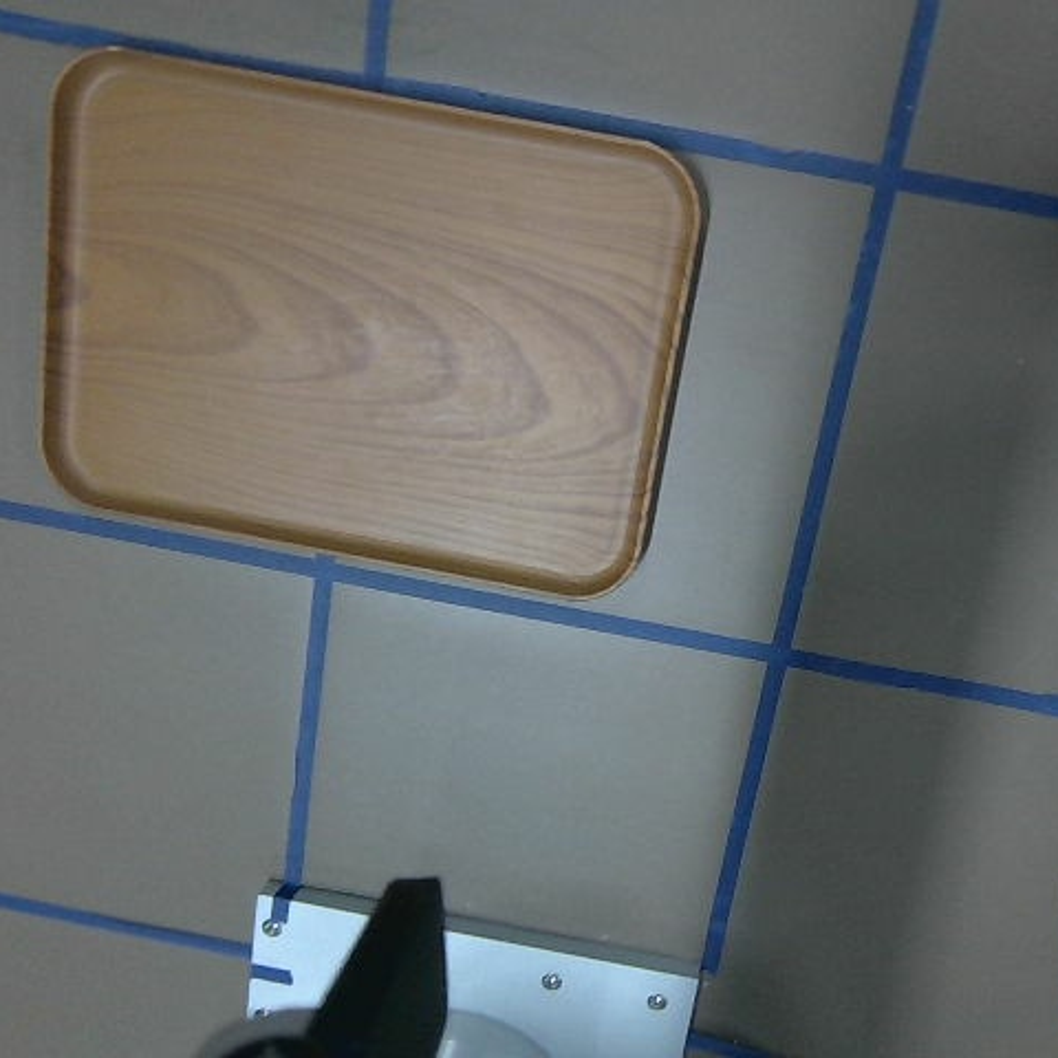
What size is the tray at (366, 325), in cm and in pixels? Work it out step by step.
Real size ~ 30.9 cm
Edge pixels: (51, 267), (673, 381)
Size in the image = sqrt((673 - 51)**2 + (381 - 267)**2) = 632 px
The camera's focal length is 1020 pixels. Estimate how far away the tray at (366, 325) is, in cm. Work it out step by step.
Distance = focal length * real size / size in the image = 1020 * 30.9 / 632 = 49.9 cm
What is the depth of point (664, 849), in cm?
55.9
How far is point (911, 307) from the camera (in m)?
0.480
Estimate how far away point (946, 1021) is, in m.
0.577
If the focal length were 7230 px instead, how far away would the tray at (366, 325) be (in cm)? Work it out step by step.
Distance = focal length * real size / size in the image = 7230 * 30.9 / 632 = 353.5 cm
